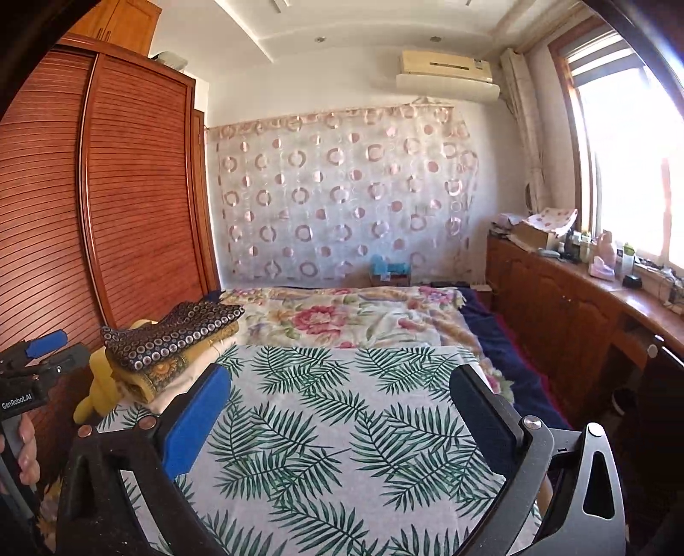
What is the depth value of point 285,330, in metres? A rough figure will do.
1.13 m
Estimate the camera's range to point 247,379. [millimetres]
432 mm
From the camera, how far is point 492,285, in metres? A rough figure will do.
1.96 m
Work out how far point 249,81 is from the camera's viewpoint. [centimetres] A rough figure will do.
175 cm
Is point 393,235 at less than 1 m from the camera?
No
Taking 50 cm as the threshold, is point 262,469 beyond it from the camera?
No
